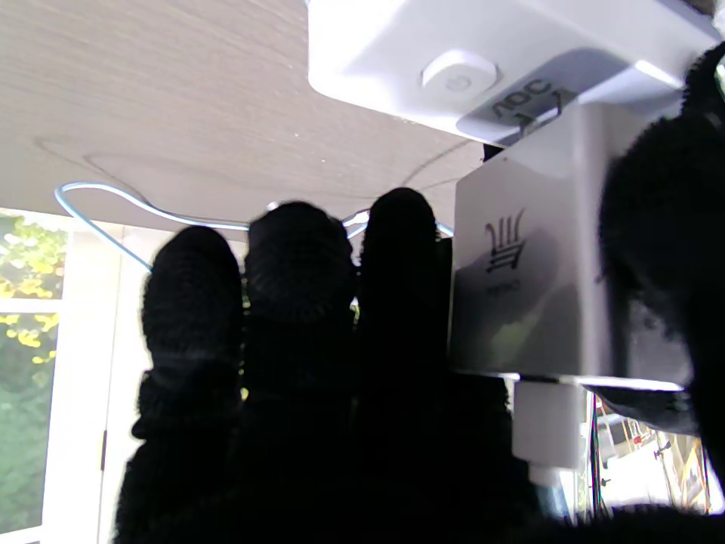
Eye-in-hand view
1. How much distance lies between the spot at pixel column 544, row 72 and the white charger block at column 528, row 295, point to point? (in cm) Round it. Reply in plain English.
The segment joining the spot at pixel column 544, row 72 and the white charger block at column 528, row 295 has a length of 5 cm.
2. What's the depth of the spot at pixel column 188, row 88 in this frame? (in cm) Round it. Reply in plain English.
From the lens, the spot at pixel column 188, row 88 is about 15 cm away.
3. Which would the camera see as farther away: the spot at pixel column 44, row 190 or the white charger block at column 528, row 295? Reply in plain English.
Of the spot at pixel column 44, row 190 and the white charger block at column 528, row 295, the one with the larger depth is the spot at pixel column 44, row 190.
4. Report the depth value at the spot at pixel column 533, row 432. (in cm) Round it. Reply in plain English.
The distance between the lens and the spot at pixel column 533, row 432 is 9 cm.
